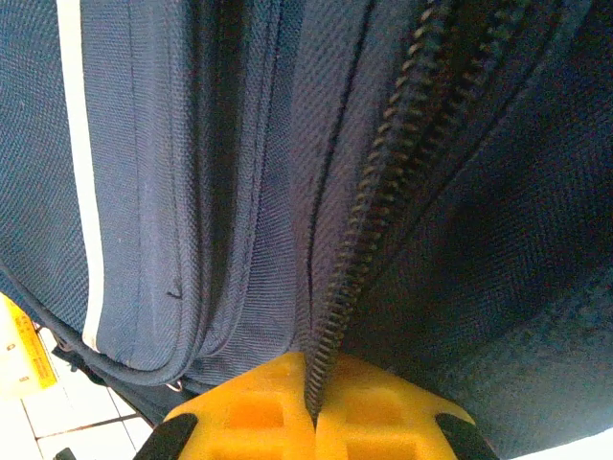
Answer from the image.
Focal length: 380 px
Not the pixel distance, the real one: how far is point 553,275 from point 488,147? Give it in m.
0.030 metres
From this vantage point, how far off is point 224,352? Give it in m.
0.116 metres
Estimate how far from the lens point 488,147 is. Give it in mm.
65 millimetres
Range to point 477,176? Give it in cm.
6.9 centimetres
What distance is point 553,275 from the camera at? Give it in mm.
73 millimetres
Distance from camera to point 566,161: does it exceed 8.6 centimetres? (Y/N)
N
